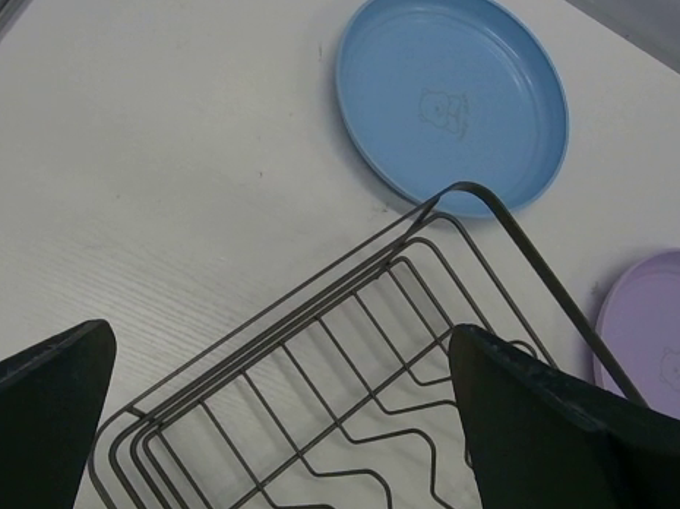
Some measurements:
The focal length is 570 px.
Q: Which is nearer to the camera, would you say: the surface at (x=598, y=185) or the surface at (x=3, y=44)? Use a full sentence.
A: In the depth comparison of the surface at (x=598, y=185) and the surface at (x=3, y=44), the closer one is the surface at (x=3, y=44).
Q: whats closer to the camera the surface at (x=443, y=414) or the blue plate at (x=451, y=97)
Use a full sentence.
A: The surface at (x=443, y=414) and the blue plate at (x=451, y=97) differ in depth, and the closer of them is the surface at (x=443, y=414).
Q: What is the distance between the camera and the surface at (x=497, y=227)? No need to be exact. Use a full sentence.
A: Measured from the camera, the surface at (x=497, y=227) is 46 cm away.
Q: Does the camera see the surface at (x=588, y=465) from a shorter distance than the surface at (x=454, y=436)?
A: yes
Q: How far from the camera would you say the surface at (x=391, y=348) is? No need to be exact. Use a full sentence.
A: Along the camera's viewing axis, the surface at (x=391, y=348) is 40 cm out.
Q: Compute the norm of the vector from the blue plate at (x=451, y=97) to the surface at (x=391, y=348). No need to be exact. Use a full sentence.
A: Measured in 3D, the distance from the blue plate at (x=451, y=97) to the surface at (x=391, y=348) is 21 cm.
